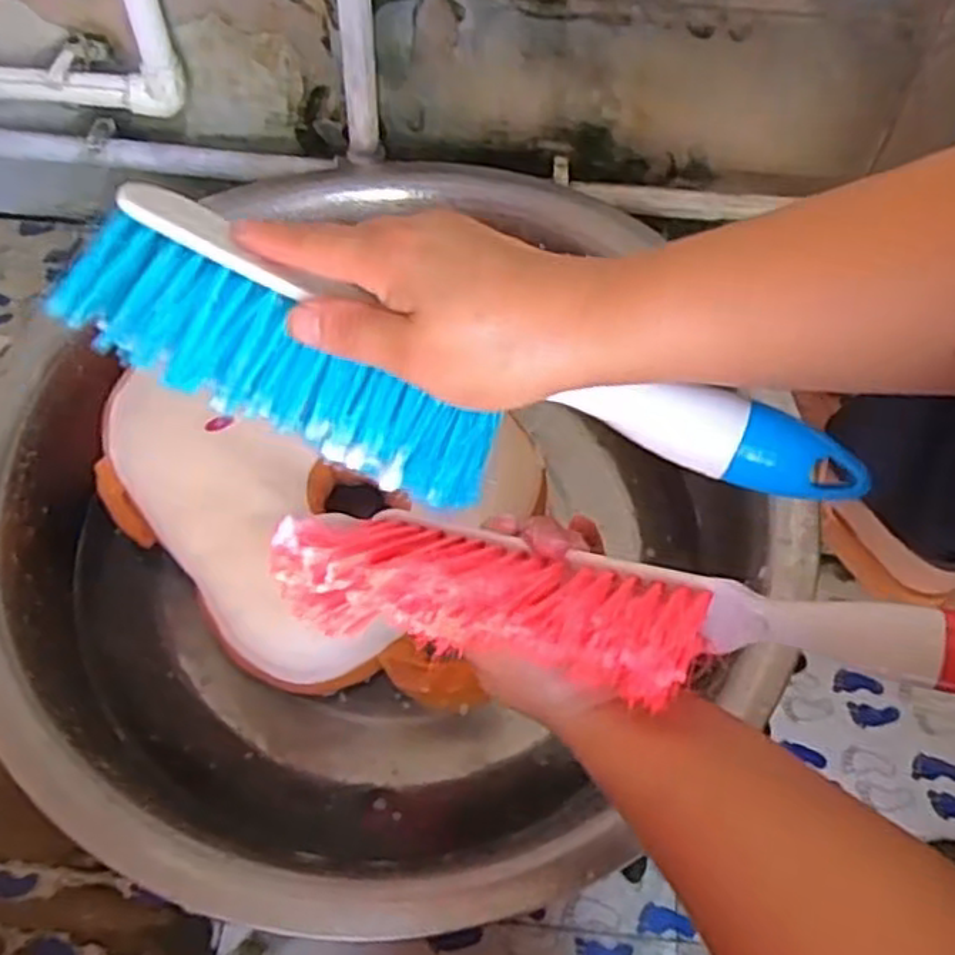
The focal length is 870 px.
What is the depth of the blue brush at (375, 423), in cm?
34.8
